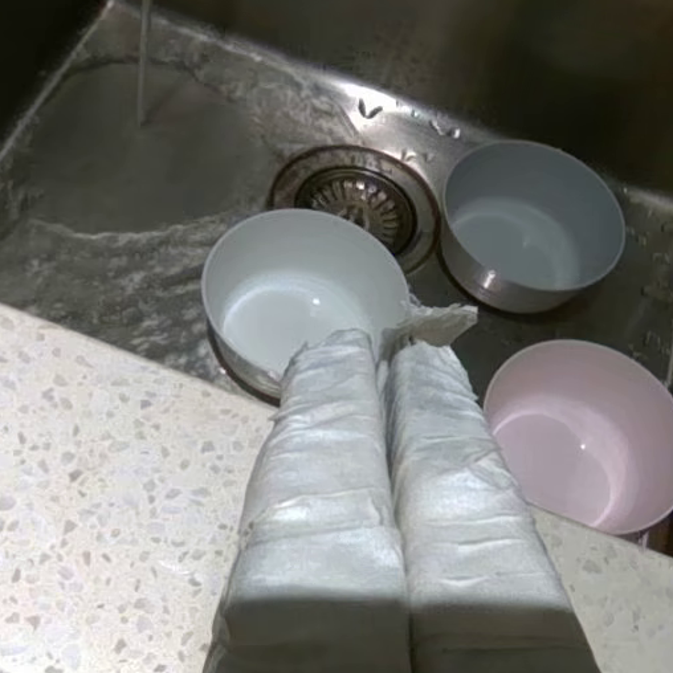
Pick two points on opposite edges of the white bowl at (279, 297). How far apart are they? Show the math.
True size: about 11.9 cm
Edge pixels: (214, 332), (380, 244)
Size in pixels = sqrt((380 - 214)^2 + (332 - 244)^2) = 188 px
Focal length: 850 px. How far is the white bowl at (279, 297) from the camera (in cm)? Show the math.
Distance from the camera = focal length * true size / size in pixels = 850 * 11.9 / 188 = 53.8 cm
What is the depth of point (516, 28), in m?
0.56
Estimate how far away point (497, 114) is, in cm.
62.4
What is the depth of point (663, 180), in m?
0.63
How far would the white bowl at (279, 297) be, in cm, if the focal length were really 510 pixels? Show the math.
Distance from the camera = focal length * true size / size in pixels = 510 * 11.9 / 188 = 32.3 cm
